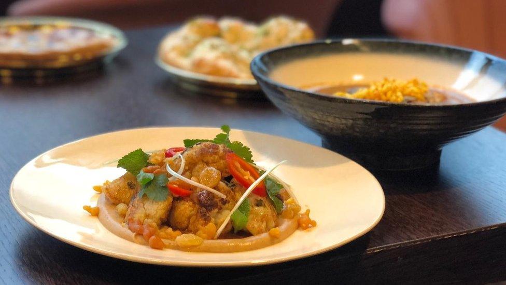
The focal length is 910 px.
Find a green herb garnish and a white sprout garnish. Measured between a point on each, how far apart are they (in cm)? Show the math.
Green herb garnish: pixel (227, 143), depth ≈ 69.1 cm
White sprout garnish: pixel (244, 198), depth ≈ 64.0 cm
Difference across the image ≈ 4.1 cm
Depth difference = 69.1 − 64.0 = 5.1 cm
Total distance = √(difference across the image² + depth difference²) = √(4.1² + 5.1²) = 6.5 cm
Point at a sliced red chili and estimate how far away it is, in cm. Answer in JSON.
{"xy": [244, 173], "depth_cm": 66.0}
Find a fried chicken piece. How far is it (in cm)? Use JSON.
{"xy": [148, 209], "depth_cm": 62.4}
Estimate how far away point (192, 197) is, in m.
0.638
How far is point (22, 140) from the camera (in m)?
0.857
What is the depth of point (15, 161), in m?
0.795
